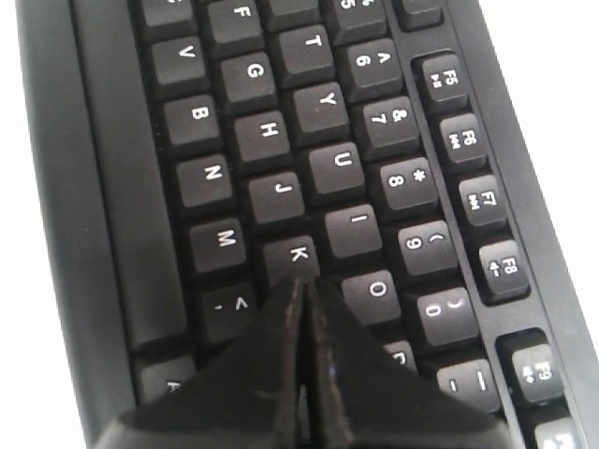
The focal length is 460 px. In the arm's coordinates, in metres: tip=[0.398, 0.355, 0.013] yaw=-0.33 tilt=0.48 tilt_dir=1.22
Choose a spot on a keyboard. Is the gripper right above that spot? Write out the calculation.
Keyboard: pixel (238, 145)
Going straight down, the gripper lands at: (303, 331)
Gap right in the picture ≈ -0.019 m
Gap up in the picture ≈ 0.052 m
Picture right, in the arm's axes = (cos(yaw), sin(yaw)) = (cos(-0.33), sin(-0.33)) = (0.946, -0.324)
Picture up, in the arm's axes = (-sin(yaw), cos(yaw)) = (0.324, 0.946)
Move = gap right × picture right + gap up × picture up = -0.019 × (0.946, -0.324) + 0.052 × (0.324, 0.946) = (-0.001, 0.055) m
Target = tip + move = (0.398, 0.355) + (-0.001, 0.055) = (0.397, 0.410) m
Length of the move = √((-0.001)² + 0.055²) = 0.055 m
Lined up (within 0.02 m)? 0.055 ≥ 0.02, so no
